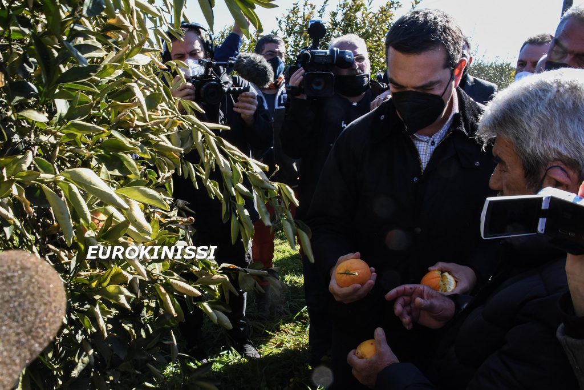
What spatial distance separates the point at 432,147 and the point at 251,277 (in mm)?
1036

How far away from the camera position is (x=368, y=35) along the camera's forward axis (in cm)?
812

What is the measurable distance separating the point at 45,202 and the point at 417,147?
1.61m

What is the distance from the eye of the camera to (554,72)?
62.5 inches

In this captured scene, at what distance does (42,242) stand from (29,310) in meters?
0.90

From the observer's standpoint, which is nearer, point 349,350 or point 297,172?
point 349,350

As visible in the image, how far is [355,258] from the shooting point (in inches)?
83.4

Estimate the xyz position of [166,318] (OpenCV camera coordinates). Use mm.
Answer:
(-361, 357, 1612)

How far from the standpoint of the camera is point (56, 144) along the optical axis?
1347 mm

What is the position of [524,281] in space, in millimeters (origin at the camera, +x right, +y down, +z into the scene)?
(583, 216, 1401)

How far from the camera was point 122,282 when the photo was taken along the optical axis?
147 cm

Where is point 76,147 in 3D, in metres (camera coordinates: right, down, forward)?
(-0.54, -0.12, 1.39)

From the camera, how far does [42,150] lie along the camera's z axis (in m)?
1.41

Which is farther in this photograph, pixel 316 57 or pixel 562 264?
pixel 316 57

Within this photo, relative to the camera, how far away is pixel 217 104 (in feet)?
11.6

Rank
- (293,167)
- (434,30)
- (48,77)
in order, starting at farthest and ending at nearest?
(293,167), (434,30), (48,77)

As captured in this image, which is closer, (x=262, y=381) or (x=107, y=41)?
(x=107, y=41)

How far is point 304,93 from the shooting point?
3439 millimetres

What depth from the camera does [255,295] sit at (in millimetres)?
4926

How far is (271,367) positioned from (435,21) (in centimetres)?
242

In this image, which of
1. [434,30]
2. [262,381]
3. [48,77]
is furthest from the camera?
[262,381]

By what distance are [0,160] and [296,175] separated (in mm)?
3348

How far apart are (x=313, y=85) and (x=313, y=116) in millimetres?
201
